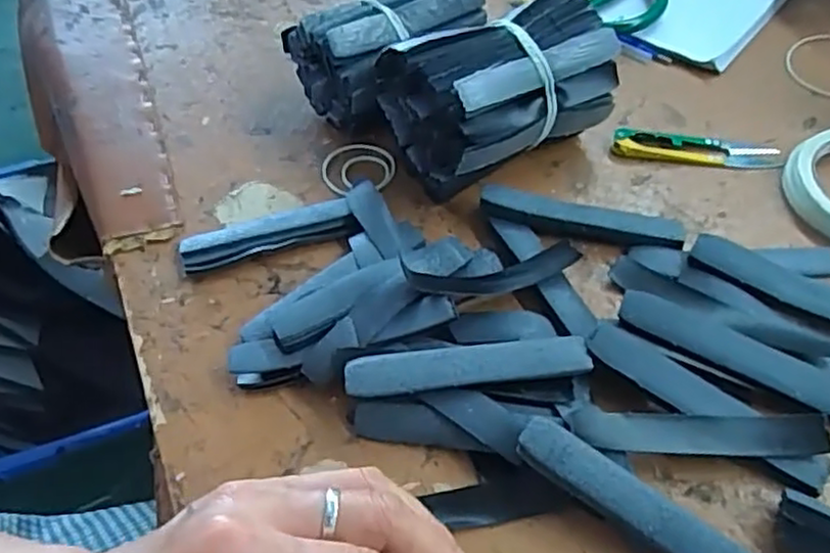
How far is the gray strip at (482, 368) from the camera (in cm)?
33.7
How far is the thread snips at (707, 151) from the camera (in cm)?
45.2
